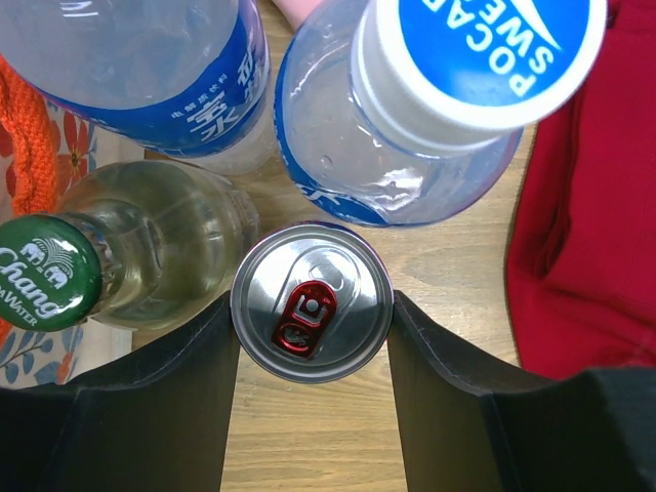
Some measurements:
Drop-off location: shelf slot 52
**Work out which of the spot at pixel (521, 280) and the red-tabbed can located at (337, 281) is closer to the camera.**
The red-tabbed can located at (337, 281).

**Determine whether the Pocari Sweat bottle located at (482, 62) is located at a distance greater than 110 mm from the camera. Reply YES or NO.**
NO.

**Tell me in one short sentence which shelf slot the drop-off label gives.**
The label gives shelf slot 52.

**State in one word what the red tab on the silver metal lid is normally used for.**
Opening

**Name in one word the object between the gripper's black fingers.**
Can

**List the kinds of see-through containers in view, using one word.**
Bottles

